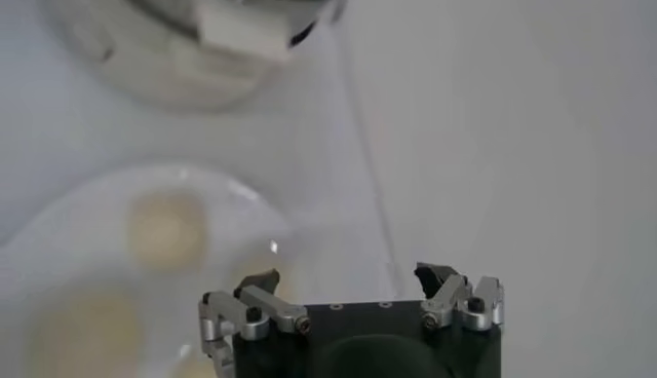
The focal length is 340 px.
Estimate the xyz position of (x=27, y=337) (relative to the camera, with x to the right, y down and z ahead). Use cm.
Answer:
(-25.5, 11.9, 28.1)

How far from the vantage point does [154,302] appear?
1.157ft

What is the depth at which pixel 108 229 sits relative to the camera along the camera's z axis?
34.2cm

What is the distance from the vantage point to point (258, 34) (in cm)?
30.4

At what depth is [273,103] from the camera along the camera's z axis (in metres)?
0.55

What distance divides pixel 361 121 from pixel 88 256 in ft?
1.60

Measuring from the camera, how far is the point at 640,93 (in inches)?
12.96

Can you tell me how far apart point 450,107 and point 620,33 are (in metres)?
0.20

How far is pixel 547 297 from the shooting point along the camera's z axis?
15.53 inches

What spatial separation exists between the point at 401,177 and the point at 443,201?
0.09 metres

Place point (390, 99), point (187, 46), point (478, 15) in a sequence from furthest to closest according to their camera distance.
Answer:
1. point (390, 99)
2. point (478, 15)
3. point (187, 46)

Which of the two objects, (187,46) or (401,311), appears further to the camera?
(187,46)

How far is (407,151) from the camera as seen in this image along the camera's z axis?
0.56m

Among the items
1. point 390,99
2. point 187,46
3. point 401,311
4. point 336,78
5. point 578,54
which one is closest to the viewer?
point 401,311

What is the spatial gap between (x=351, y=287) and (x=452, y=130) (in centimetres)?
28.3

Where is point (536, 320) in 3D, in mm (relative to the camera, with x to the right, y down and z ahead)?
(248, 152, 405)

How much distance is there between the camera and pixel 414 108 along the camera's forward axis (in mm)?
545

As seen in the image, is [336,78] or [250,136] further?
[336,78]

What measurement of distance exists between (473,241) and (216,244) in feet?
1.12

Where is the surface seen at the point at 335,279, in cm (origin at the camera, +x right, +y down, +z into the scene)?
(0.6, 13.0, 52.1)

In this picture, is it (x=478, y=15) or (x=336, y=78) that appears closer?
(x=478, y=15)

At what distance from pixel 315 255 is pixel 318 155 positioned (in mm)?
172

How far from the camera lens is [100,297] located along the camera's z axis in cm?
32.4
